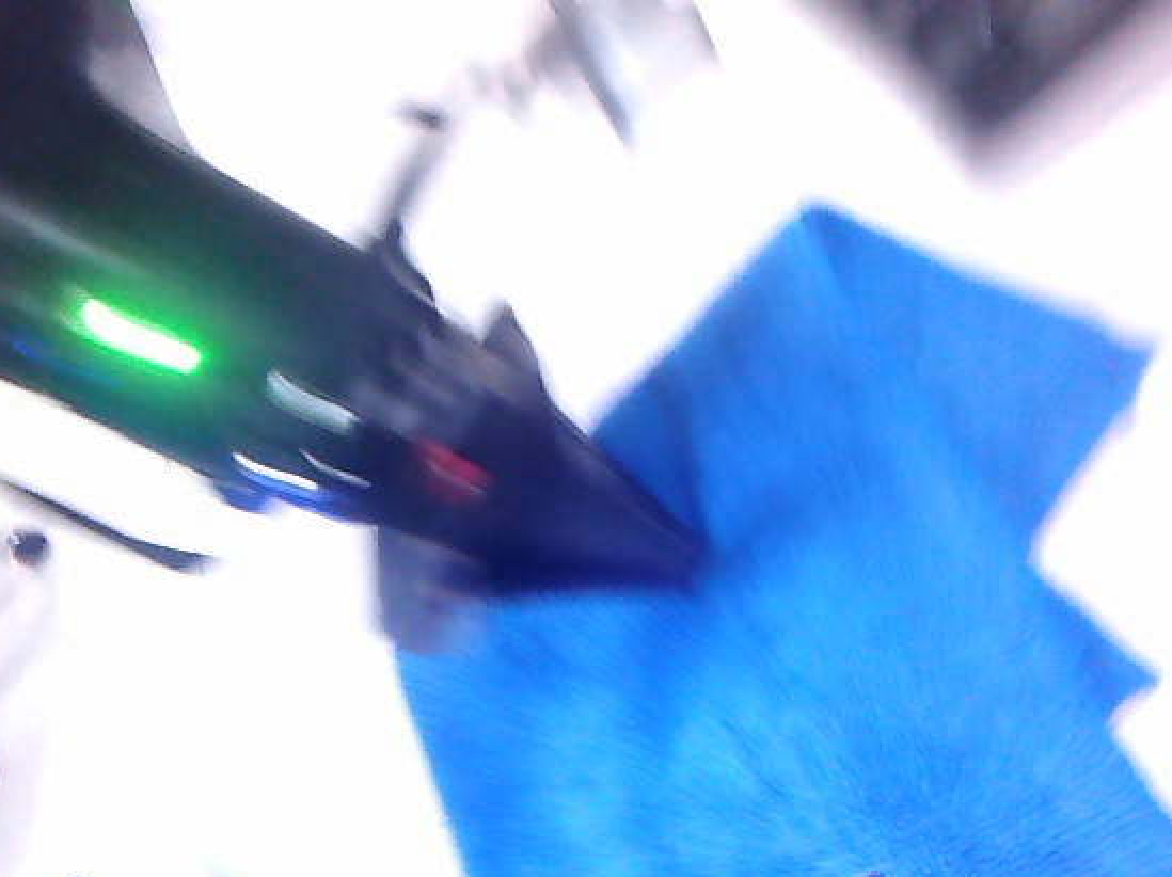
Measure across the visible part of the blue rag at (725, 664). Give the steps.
True span ≈ 16.4 cm
Edge pixels: (415, 717), (1069, 607)
Span in the image = √((1069 - 415)² + (717 - 607)²) = 663 px
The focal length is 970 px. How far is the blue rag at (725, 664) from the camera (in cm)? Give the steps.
Depth = focal length · true span / span in the image = 970 · 16.4 / 663 = 24.0 cm
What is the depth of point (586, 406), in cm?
28.6
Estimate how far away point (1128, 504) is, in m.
0.212
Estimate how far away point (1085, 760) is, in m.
0.198
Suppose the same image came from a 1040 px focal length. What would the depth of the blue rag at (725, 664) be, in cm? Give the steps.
Depth = focal length · true span / span in the image = 1040 · 16.4 / 663 = 25.7 cm
